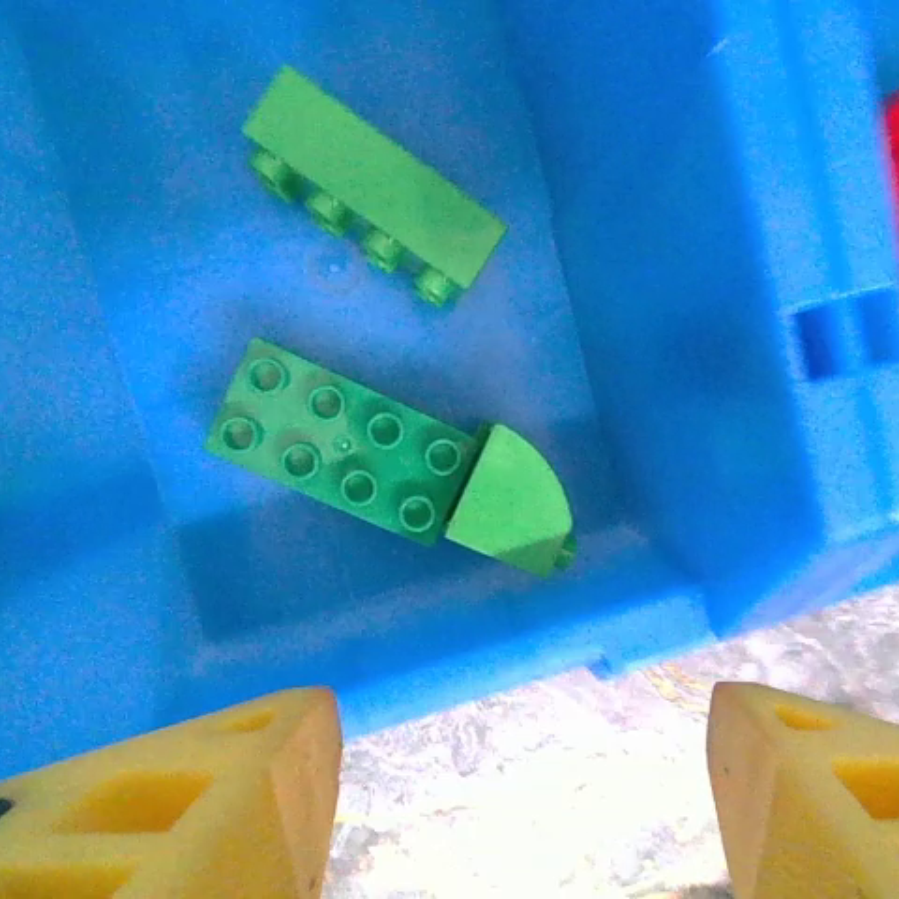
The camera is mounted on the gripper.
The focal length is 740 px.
1. right or left: where does the green brick at (296, 422) have to go to get to the blue tray at (686, 319)?
right
2. In the frame, which way do you look from the green lego at (321, 154) to find the blue tray at (686, 319): down or up?
down
3. which direction does the green lego at (321, 154) need to go to line up with the gripper, right or left as seen in the picture?
right
4. When the green lego at (321, 154) is moved to the green brick at (296, 422), is the motion up or down in the image?
down
